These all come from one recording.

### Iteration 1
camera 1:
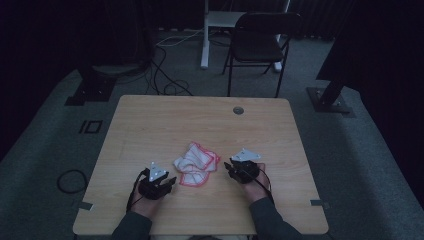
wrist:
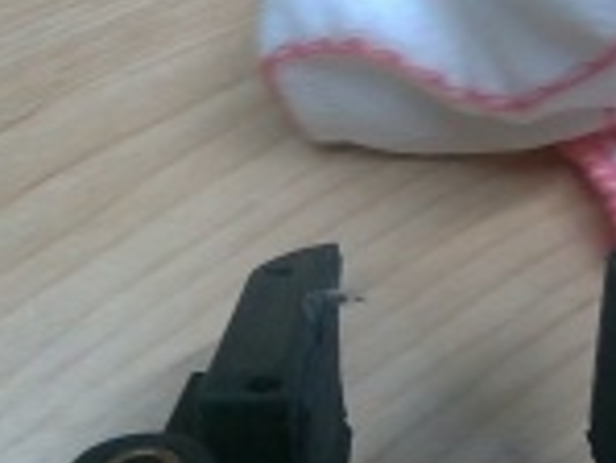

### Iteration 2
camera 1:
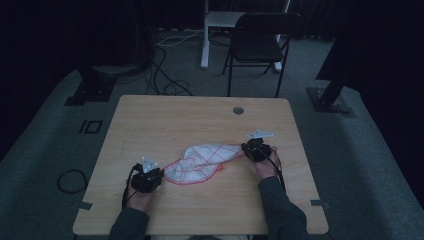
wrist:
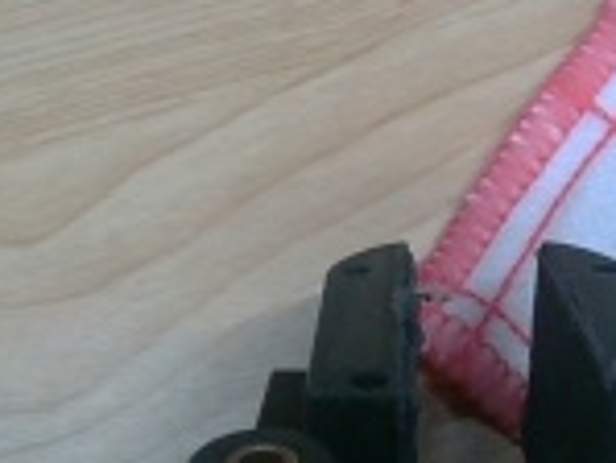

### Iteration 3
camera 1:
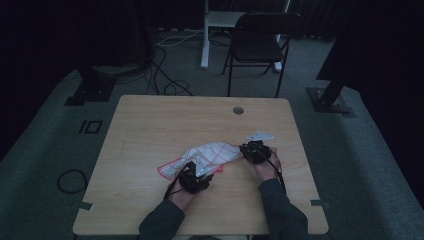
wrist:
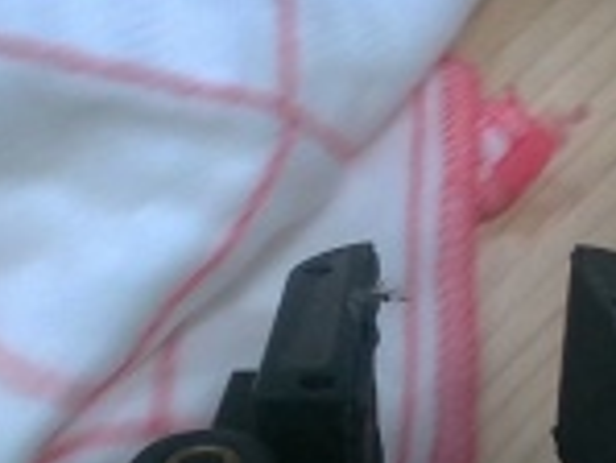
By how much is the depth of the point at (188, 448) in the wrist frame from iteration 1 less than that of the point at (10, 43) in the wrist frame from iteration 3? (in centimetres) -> 7.6 centimetres
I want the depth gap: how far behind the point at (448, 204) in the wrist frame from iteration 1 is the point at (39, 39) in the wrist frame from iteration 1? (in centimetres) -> 2.3 centimetres
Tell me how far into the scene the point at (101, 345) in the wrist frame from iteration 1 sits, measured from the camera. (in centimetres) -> 12.6 centimetres
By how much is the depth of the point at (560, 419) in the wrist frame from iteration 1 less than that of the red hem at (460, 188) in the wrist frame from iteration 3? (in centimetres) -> 3.8 centimetres
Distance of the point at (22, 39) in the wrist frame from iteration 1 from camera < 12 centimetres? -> no
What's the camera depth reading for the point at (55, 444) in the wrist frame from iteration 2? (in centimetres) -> 11.0 centimetres
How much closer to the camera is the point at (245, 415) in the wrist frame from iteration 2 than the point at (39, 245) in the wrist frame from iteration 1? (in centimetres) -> 2.6 centimetres
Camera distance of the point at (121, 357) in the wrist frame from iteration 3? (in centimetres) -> 13.2 centimetres
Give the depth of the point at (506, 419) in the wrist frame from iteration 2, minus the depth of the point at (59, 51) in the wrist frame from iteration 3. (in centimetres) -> -5.2 centimetres
